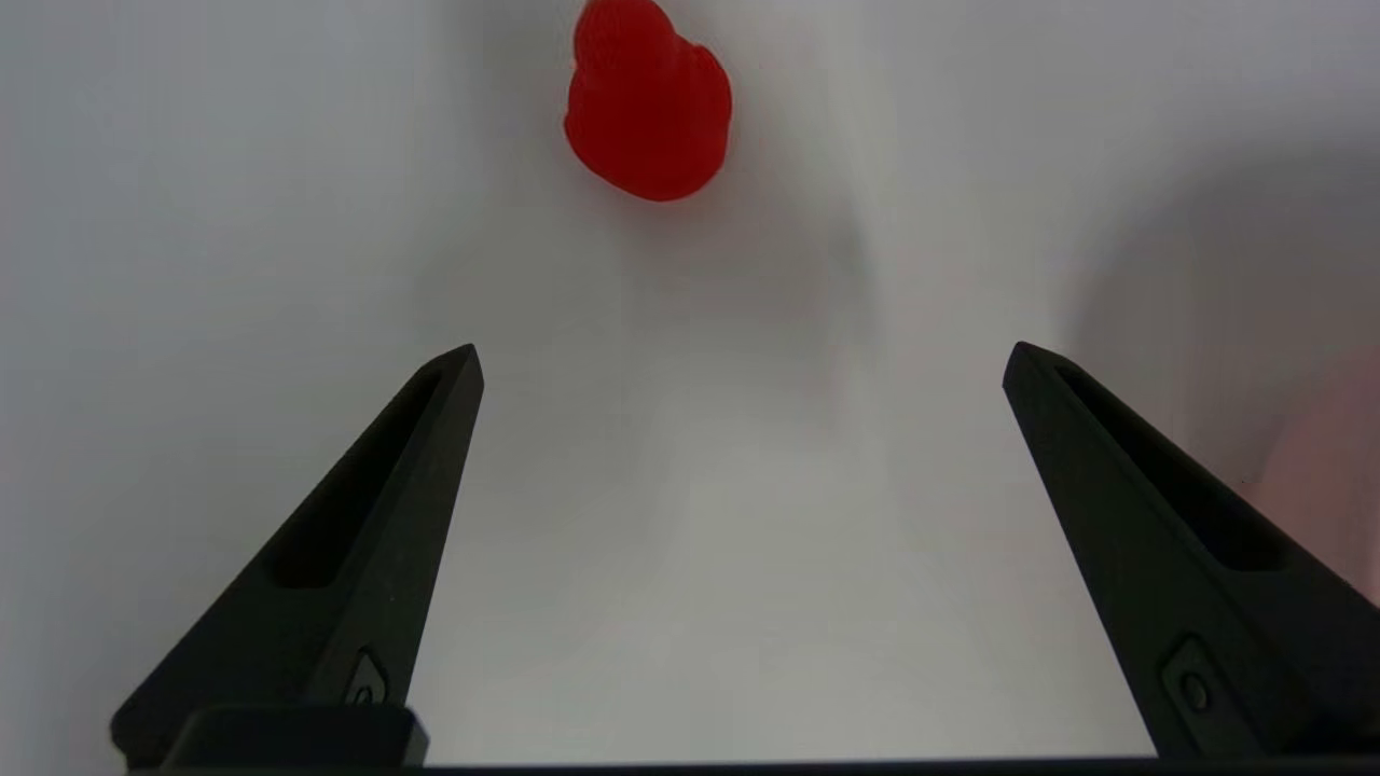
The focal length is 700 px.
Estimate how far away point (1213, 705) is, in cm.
7.4
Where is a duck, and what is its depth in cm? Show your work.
Position in the image: (648, 102)
Endpoints: (569, 91), (731, 110)
Apparent span = sqrt((731 - 569)**2 + (110 - 91)**2) = 163 px
Actual span ~ 4.5 cm
Distance = focal length * actual span / apparent span = 700 * 4.5 / 163 = 19.3 cm
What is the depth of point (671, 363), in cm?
20.7
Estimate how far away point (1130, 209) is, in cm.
20.7
